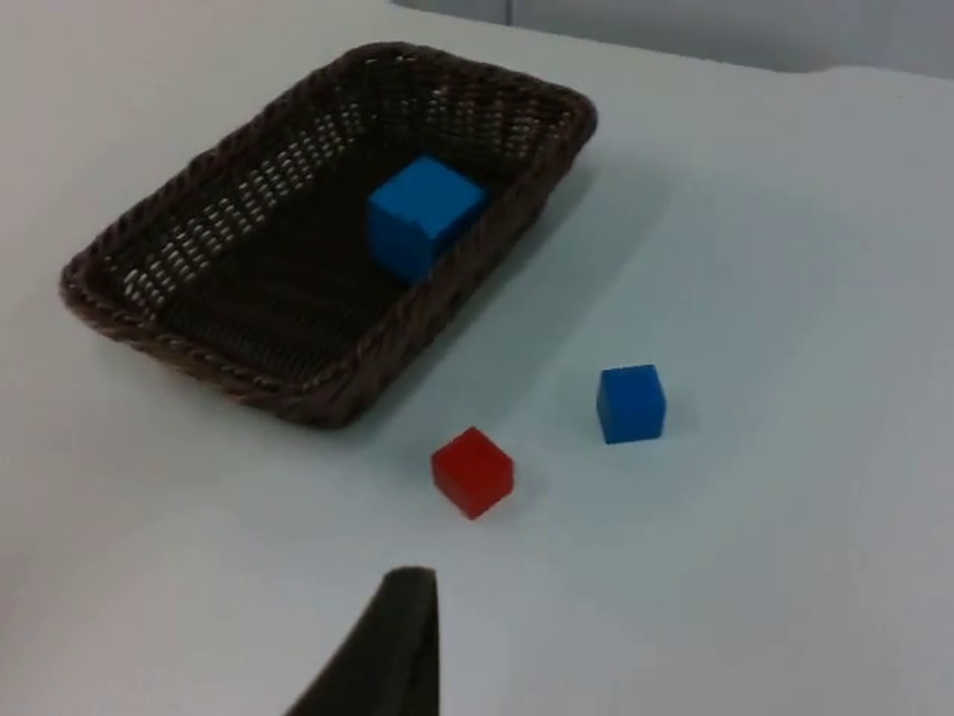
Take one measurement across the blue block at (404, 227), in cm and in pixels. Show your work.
Physical size ≈ 7.2 cm
Opposite edges: (377, 261), (454, 170)
Size in pixels = √((454 - 377)² + (261 - 170)²) = 119 px
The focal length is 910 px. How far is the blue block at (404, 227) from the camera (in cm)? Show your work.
Distance = focal length × physical size / size in pixels = 910 × 7.2 / 119 = 55.1 cm
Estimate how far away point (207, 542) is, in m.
0.454
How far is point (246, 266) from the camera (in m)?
0.567
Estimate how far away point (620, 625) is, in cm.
41.5
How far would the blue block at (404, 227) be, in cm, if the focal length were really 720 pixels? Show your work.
Distance = focal length × physical size / size in pixels = 720 × 7.2 / 119 = 43.6 cm
